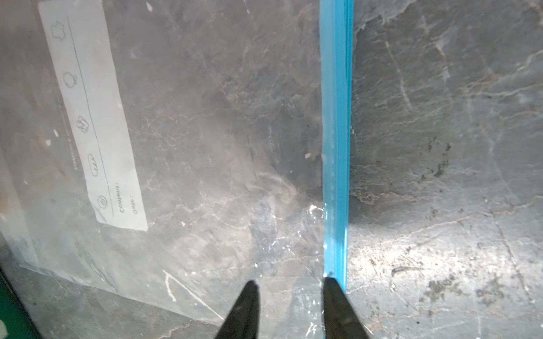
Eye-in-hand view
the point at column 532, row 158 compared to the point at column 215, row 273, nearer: The point at column 532, row 158
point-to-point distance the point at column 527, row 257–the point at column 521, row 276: 0.3in
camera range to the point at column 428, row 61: 3.2in
